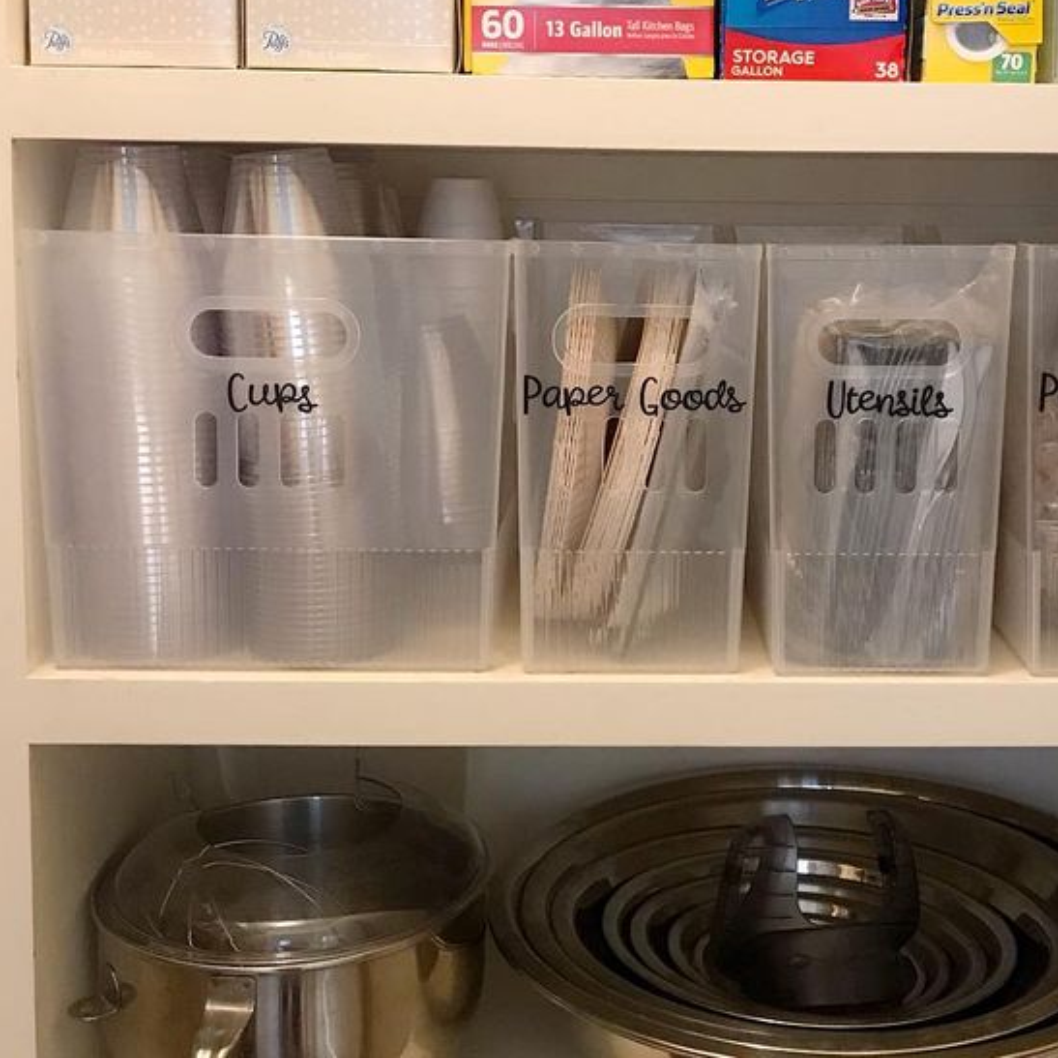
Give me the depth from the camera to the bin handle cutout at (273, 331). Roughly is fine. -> 120 cm
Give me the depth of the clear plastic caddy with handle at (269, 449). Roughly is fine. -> 121 cm
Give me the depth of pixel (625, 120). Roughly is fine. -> 120 cm
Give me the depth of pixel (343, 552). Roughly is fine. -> 122 cm
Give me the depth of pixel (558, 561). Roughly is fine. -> 123 cm
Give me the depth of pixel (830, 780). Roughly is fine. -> 152 cm
